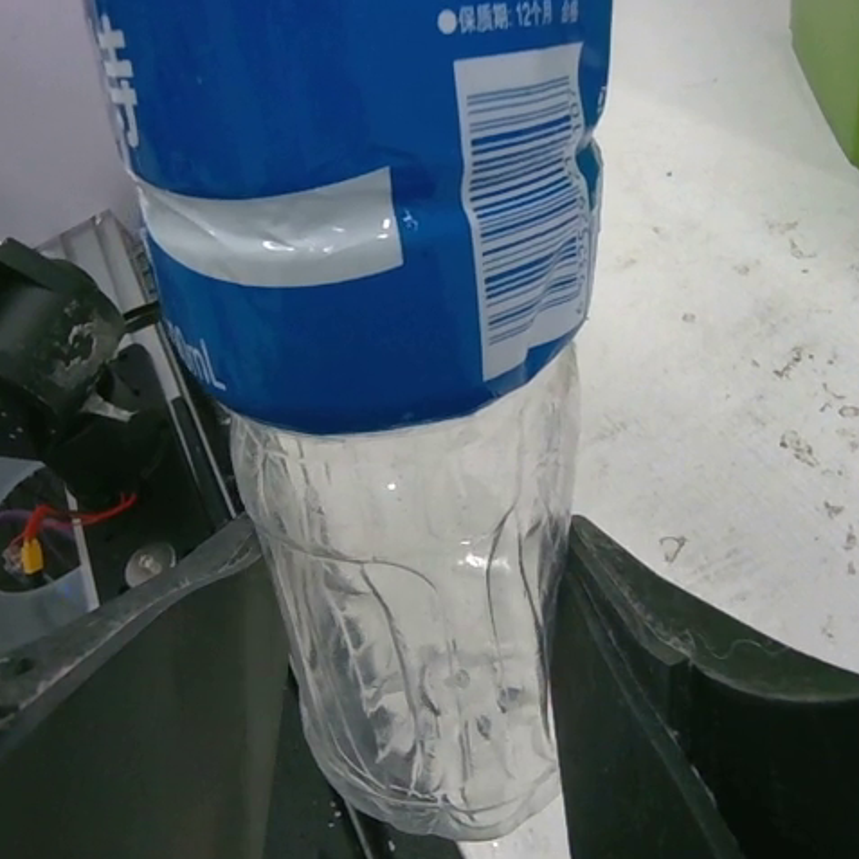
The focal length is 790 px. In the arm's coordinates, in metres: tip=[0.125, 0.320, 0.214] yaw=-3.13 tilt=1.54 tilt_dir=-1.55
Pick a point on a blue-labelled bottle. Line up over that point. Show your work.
Blue-labelled bottle: pixel (357, 134)
Spot straight below the gripper: (418, 526)
Gap right in the picture ≈ 0.020 m (measured in the arm's xy plane; from this camera angle, the point appears left of the landing spot)
Gap up in the picture ≈ -0.010 m (measured in the arm's xy plane; from this camera angle, the point appears above the landing spot)
Picture right, in the arm's axes = (cos(yaw), sin(yaw)) = (cos(-3.13), sin(-3.13)) = (-1.000, -0.012)
Picture up, in the arm's axes = (-sin(yaw), cos(yaw)) = (0.012, -1.000)
Move = gap right × picture right + gap up × picture up = 0.020 × (-1.000, -0.012) + (-0.010) × (0.012, -1.000) = (-0.020, 0.010) m
Target = tip + move = (0.125, 0.320) + (-0.020, 0.010) = (0.105, 0.330) m
Distance to move = √((-0.020)² + 0.010²) = 0.022 m
Lined up already (within 0.02 m)? 0.022 ≥ 0.02, so no
